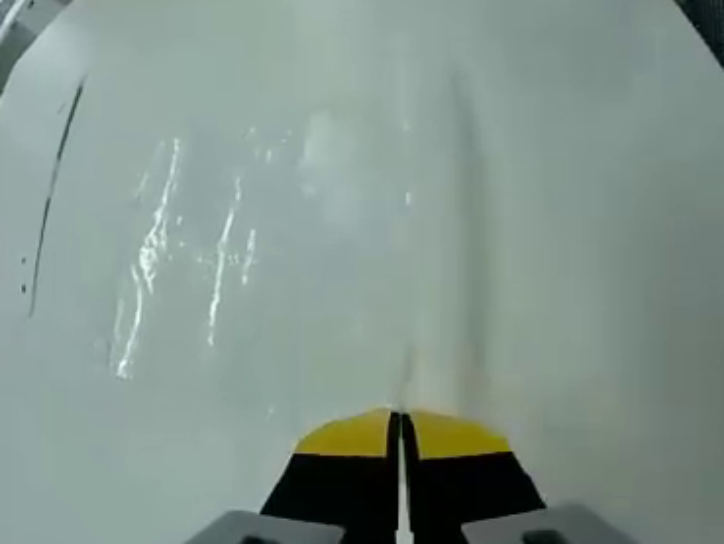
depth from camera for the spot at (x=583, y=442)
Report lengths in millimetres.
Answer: About 142 mm.
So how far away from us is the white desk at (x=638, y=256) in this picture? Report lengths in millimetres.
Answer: About 148 mm.
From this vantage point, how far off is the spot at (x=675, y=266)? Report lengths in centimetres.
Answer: About 14.0 cm.
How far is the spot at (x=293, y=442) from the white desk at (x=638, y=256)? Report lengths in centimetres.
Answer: About 17.9 cm.
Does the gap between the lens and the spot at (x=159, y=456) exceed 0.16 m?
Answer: Yep.
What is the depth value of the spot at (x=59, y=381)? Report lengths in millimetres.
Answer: About 286 mm.
